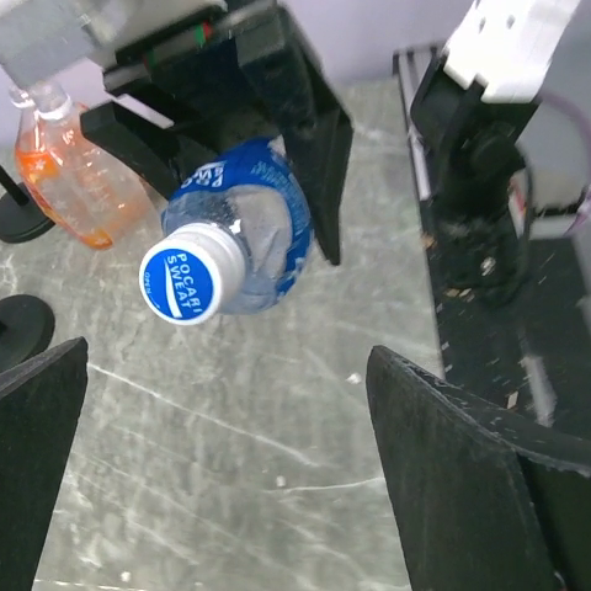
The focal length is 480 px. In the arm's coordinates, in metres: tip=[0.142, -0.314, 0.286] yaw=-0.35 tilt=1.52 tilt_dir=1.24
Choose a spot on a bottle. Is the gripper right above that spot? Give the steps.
Bottle: at (232, 253)
Where the gripper would land: (333, 532)
Gap right in the picture ≈ 0.003 m
Gap up in the picture ≈ 0.034 m
Picture right, in the arm's axes = (cos(yaw), sin(yaw)) = (cos(-0.35), sin(-0.35)) = (0.939, -0.343)
Picture up, in the arm's axes = (-sin(yaw), cos(yaw)) = (0.343, 0.939)
Move = gap right * picture right + gap up * picture up = 0.003 * (0.939, -0.343) + 0.034 * (0.343, 0.939) = (0.014, 0.031) m
Target = tip + move = (0.142, -0.314) + (0.014, 0.031) = (0.156, -0.283) m
Distance to move = sqrt(0.014^2 + 0.031^2) = 0.034 m
Lined up (within 0.02 m)? 0.034 >= 0.02, so no
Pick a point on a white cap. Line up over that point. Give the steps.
White cap: at (193, 271)
Where the gripper would land: (333, 532)
Gap right in the picture ≈ -0.007 m
Gap up in the picture ≈ 0.023 m
Picture right, in the arm's axes = (cos(yaw), sin(yaw)) = (cos(-0.35), sin(-0.35)) = (0.939, -0.343)
Picture up, in the arm's axes = (-sin(yaw), cos(yaw)) = (0.343, 0.939)
Move = gap right * picture right + gap up * picture up = -0.007 * (0.939, -0.343) + 0.023 * (0.343, 0.939) = (0.001, 0.024) m
Target = tip + move = (0.142, -0.314) + (0.001, 0.024) = (0.143, -0.290) m
Distance to move = sqrt(0.001^2 + 0.024^2) = 0.024 m
Lined up before the move (within 0.02 m)? 0.024 >= 0.02, so no
